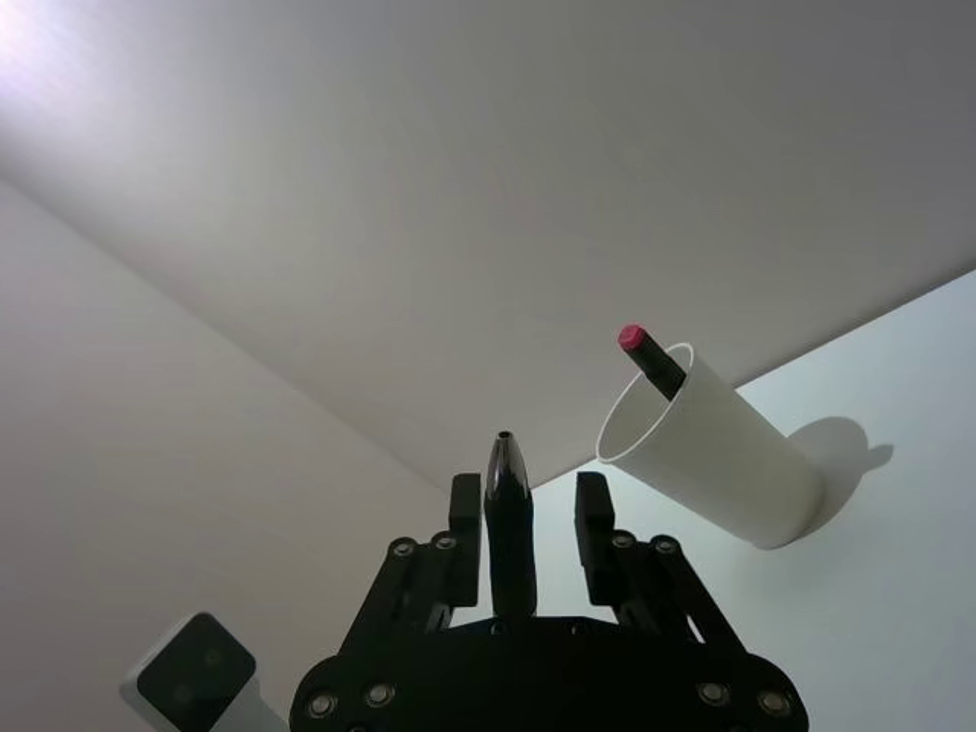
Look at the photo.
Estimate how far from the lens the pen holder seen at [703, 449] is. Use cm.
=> Around 32 centimeters.
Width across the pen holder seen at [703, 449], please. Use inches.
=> Around 3 inches.
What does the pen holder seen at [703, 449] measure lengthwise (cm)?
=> Around 13 centimeters.
